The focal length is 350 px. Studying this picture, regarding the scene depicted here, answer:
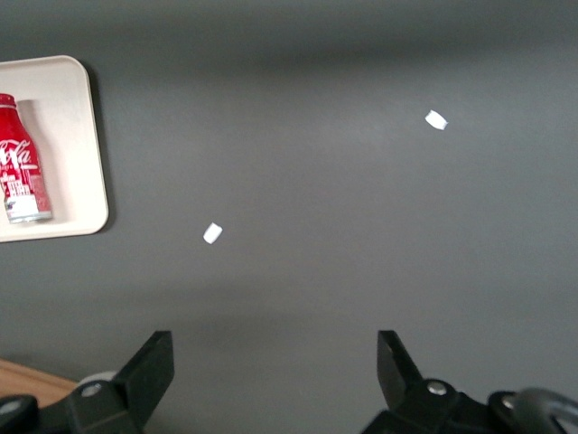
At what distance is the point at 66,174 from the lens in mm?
545

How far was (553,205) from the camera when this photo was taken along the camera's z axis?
0.528 meters

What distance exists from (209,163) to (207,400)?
1.267ft

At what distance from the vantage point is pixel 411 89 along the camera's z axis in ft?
1.708

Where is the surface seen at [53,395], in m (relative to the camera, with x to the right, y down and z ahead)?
(-0.344, 0.256, 0.495)

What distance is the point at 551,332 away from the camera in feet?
1.784

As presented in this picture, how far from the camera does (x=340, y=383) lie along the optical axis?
559 millimetres

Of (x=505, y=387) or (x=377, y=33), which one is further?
(x=505, y=387)

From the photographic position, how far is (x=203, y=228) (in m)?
0.547

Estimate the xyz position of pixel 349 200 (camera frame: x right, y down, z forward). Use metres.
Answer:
(0.086, -0.027, 0.537)

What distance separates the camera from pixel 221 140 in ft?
1.756

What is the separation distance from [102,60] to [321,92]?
34.1cm

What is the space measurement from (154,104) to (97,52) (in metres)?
0.118

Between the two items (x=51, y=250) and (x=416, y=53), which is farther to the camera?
(x=51, y=250)

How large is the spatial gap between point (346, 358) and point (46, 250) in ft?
1.683

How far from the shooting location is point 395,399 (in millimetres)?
110

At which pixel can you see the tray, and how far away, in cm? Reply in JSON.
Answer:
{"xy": [79, 136], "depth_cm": 54.0}
